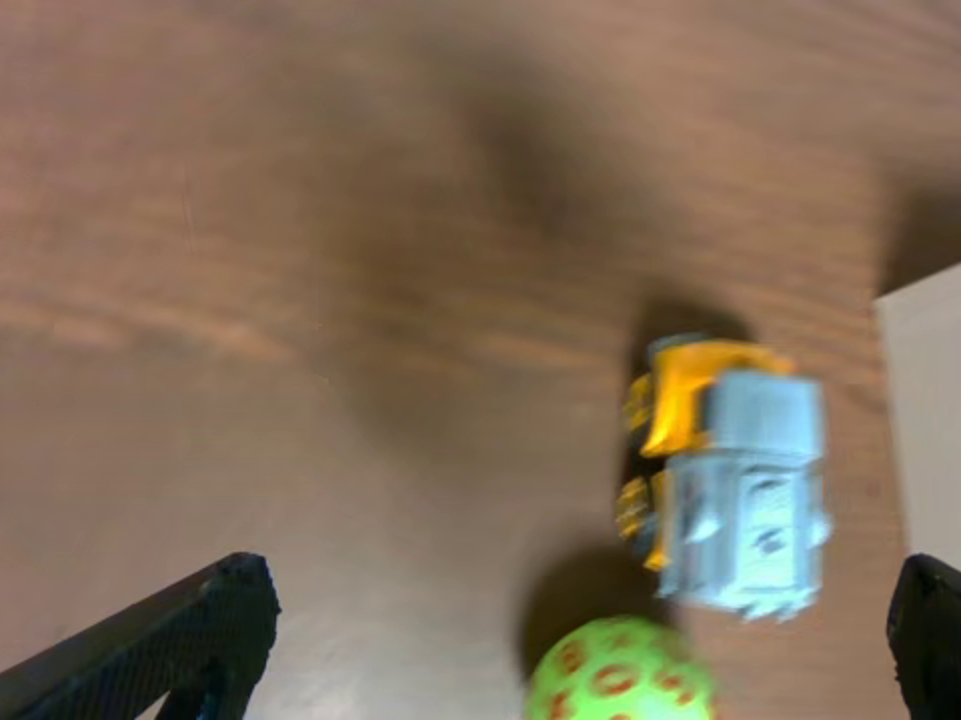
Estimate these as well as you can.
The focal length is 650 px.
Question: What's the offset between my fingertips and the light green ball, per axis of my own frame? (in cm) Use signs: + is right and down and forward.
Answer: (1.5, 10.7, 7.0)

